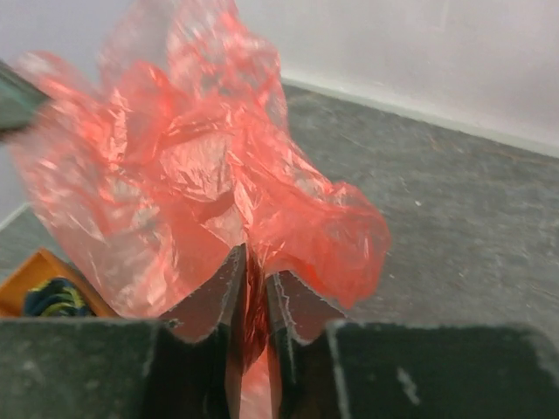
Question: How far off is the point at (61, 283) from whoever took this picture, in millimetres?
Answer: 413 mm

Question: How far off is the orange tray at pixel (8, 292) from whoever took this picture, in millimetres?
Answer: 466 mm

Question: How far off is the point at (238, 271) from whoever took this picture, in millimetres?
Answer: 113 mm

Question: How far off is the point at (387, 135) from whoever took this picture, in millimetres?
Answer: 510 mm

